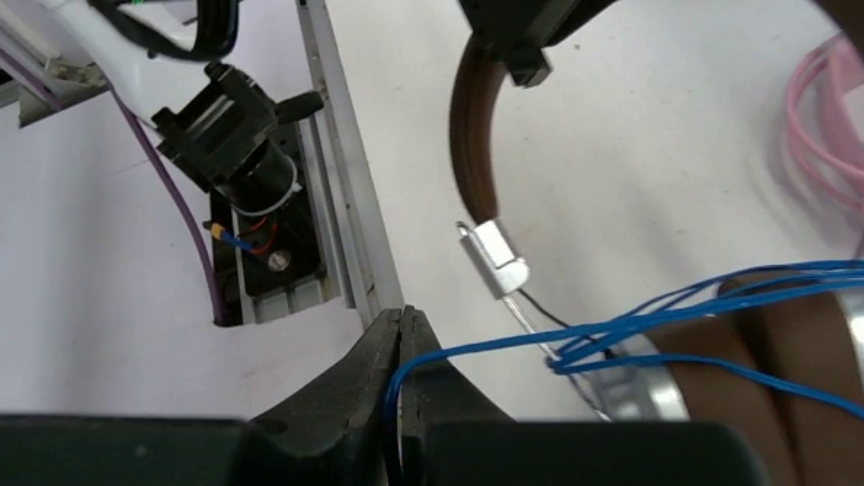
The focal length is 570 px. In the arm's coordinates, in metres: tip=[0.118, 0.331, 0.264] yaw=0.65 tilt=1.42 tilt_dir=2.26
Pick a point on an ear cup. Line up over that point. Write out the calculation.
Ear cup: pixel (719, 396)
Where the gripper would land: (520, 479)
Offset right in the image ≈ 0.083 m
Offset up in the image ≈ -0.009 m (as if seen from straight overhead; perspective puts the point's pixel above the landing spot)
Image right, in the arm's axes = (cos(yaw), sin(yaw)) = (cos(0.65), sin(0.65)) = (0.796, 0.605)
Image up, in the arm's axes = (-sin(yaw), cos(yaw)) = (-0.605, 0.796)
Move = offset right × image right + offset up × image up = 0.083 × (0.796, 0.605) + (-0.009) × (-0.605, 0.796) = (0.072, 0.043) m
Goal = tip + move = (0.118, 0.331) + (0.072, 0.043) = (0.190, 0.374) m
Distance to move = √(0.072² + 0.043²) = 0.084 m
Lined up before moving (within 0.02 m)? 0.084 ≥ 0.02, so no
